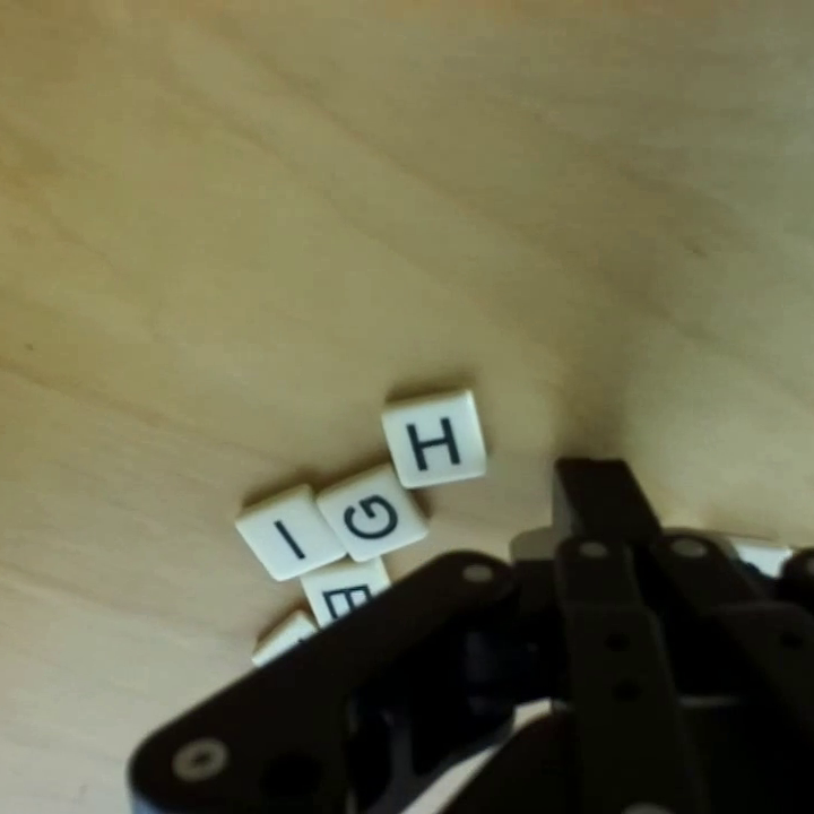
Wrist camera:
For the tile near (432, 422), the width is 1.9 cm.
